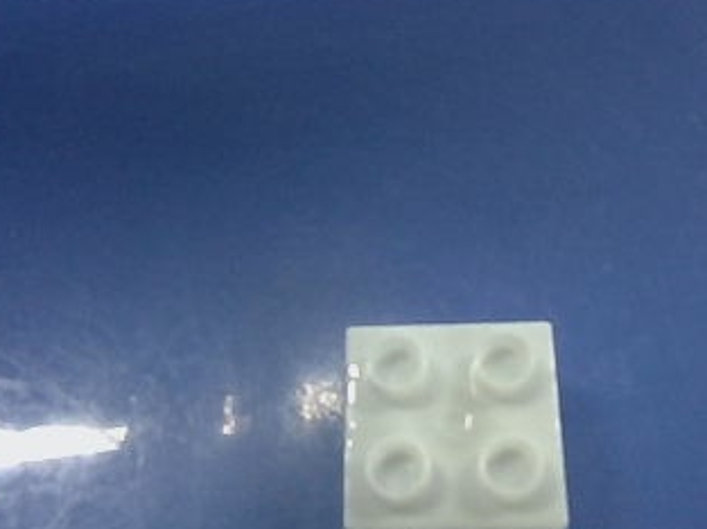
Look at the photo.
measured depth of the point at column 624, row 188 - 19.2 cm.
camera range to the point at column 73, row 376 - 18.5 cm.
distance the point at column 624, row 188 to the point at column 163, row 206 - 8.6 cm.
the point at column 301, row 177 depth value - 19.9 cm.
lens-to-point at column 163, row 206 distance - 19.9 cm.
larger camera distance the point at column 364, row 360 or the point at column 450, row 281 - The point at column 450, row 281.
distance from camera to the point at column 181, row 193 - 20.0 cm.
